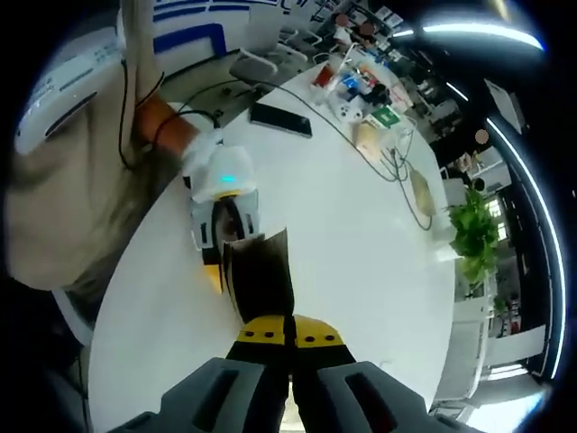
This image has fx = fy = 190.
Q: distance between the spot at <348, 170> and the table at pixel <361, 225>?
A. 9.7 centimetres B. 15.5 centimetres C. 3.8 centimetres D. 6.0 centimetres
B. 15.5 centimetres
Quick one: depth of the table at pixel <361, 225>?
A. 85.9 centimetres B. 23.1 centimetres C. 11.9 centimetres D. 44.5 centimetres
D. 44.5 centimetres
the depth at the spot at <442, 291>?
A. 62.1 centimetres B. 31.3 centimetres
A. 62.1 centimetres
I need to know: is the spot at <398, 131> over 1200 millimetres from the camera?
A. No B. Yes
A. No
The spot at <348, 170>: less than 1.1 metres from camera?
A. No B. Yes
B. Yes
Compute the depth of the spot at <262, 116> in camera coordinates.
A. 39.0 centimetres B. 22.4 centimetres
A. 39.0 centimetres
